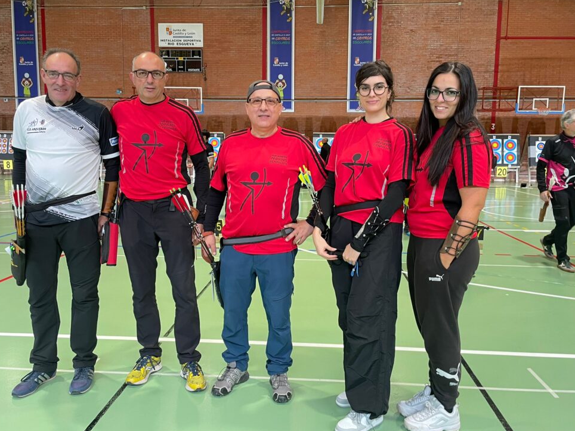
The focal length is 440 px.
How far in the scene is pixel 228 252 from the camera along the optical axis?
227cm

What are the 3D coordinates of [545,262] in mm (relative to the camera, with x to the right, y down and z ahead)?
(3026, 552, 5168)

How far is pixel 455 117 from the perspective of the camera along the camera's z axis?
1803mm

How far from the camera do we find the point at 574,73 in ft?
46.6

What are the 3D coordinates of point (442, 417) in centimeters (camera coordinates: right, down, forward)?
(71, 92, 202)

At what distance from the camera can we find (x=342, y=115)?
15077 mm

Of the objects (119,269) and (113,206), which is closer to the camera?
(113,206)

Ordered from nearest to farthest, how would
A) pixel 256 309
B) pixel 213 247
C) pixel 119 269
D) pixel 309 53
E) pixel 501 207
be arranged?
1. pixel 213 247
2. pixel 256 309
3. pixel 119 269
4. pixel 501 207
5. pixel 309 53

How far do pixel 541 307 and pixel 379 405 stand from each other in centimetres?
242

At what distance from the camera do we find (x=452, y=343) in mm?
1928

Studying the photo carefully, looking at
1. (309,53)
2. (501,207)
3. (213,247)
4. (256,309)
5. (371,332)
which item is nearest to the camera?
(371,332)

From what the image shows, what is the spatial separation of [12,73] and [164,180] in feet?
53.5

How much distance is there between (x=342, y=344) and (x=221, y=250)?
1204mm

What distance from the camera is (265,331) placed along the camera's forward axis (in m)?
3.22

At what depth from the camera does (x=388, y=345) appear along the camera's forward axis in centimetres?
198

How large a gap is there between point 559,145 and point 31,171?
5.02 meters

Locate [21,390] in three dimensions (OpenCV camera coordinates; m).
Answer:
(-1.39, 0.91, 2.33)

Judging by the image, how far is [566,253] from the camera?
5298 millimetres

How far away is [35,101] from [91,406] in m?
1.60

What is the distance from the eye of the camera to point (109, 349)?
290 cm

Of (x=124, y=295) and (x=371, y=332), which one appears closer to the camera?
(x=371, y=332)

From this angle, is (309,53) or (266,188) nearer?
(266,188)

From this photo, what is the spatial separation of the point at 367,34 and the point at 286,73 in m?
2.92
